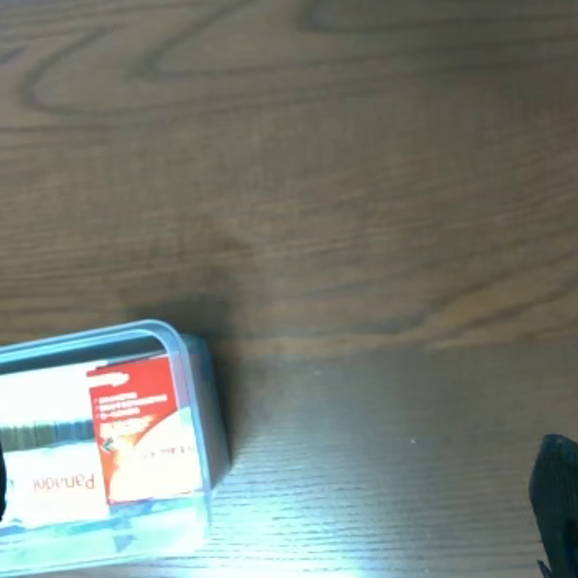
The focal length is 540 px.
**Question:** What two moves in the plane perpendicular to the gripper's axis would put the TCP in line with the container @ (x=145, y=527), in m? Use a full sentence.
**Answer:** Aligning the claw with the container @ (x=145, y=527) in the end effector's frame takes 0.080 metres to the left and 0.220 metres down.

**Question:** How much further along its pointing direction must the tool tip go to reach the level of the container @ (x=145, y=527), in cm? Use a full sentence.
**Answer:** The remaining forward travel before the fingers are even with the container @ (x=145, y=527) is 17.6 centimetres.

